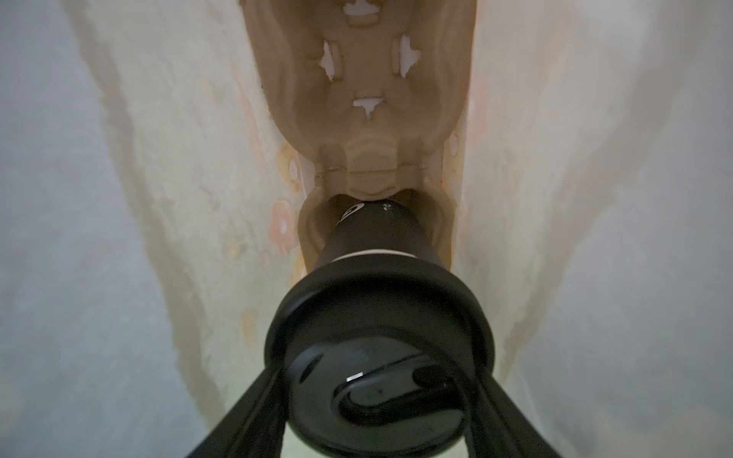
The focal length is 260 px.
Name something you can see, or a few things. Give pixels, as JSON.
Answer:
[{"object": "brown pulp carrier", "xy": [368, 99]}, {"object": "black lid", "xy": [381, 317]}, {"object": "takeout coffee", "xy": [377, 234]}]

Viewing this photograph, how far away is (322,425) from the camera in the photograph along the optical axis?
0.083m

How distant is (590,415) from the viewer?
226 millimetres

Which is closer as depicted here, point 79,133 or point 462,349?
point 462,349

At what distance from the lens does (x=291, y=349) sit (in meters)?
0.076

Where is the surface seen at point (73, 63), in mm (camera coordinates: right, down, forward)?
(-185, -91, 157)

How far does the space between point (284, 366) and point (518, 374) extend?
241 millimetres

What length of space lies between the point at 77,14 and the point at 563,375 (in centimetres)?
42.2

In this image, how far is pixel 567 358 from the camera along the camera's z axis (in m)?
0.221

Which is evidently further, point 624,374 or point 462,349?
point 624,374

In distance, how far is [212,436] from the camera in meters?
0.059

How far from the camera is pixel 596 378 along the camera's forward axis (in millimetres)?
218

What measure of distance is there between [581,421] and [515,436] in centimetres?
27.3

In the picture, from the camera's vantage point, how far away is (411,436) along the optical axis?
0.085 meters

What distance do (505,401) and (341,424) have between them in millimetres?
51

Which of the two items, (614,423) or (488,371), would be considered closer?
(488,371)

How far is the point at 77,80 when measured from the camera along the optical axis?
160 mm

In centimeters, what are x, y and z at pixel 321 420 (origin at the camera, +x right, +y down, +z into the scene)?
(-1.7, 5.9, 8.2)
